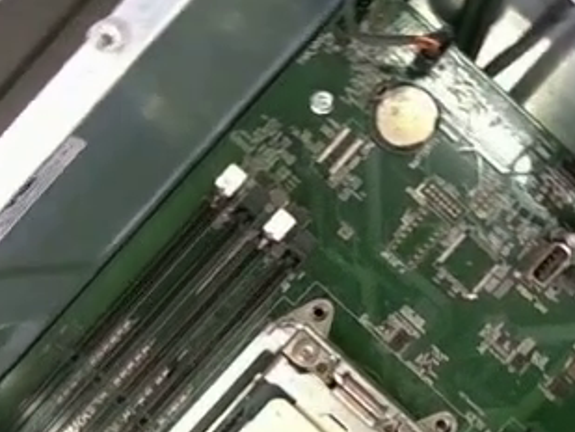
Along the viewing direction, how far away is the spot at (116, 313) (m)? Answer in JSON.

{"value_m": 0.242}

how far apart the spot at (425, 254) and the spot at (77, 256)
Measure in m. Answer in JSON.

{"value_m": 0.113}

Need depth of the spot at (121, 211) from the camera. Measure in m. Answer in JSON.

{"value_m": 0.212}

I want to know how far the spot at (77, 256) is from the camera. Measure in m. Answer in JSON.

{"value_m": 0.206}

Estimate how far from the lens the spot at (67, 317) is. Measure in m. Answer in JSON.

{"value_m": 0.243}

